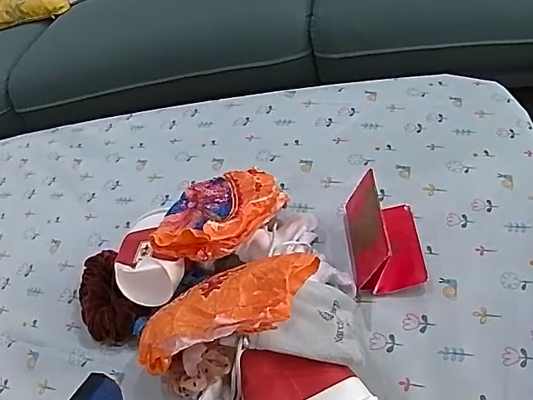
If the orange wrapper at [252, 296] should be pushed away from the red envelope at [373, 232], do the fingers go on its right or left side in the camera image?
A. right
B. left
A
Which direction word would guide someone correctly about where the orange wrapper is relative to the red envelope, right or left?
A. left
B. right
A
